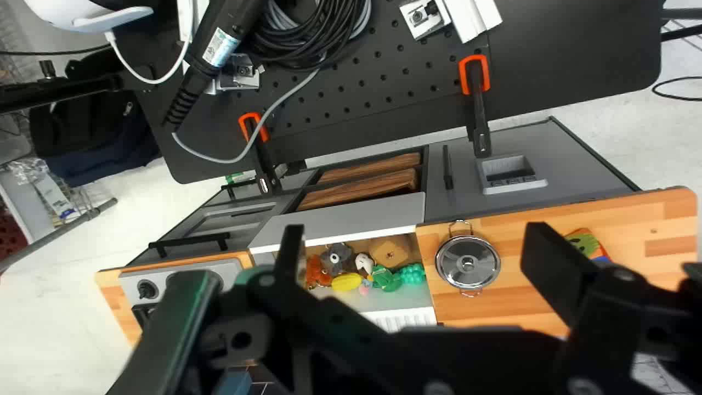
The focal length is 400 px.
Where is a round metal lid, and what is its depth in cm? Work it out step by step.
Position in the image: (466, 255)
Endpoints: (435, 262), (500, 262)
Size in the image = 500 - 435 = 65 px
Real size: about 10.2 cm
Depth = focal length * real size / size in the image = 400 * 10.2 / 65 = 62.8 cm
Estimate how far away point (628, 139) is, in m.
1.107
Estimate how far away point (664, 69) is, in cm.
103.3
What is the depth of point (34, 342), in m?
2.402
